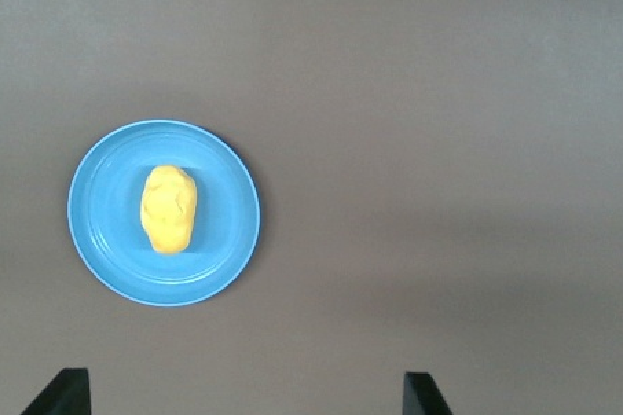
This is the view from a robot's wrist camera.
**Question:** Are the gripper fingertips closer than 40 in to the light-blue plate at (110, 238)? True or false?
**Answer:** true

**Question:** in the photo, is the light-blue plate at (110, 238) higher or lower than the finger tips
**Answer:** higher

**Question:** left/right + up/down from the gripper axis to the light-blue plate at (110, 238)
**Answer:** left by 6.8 in and down by 1.5 in

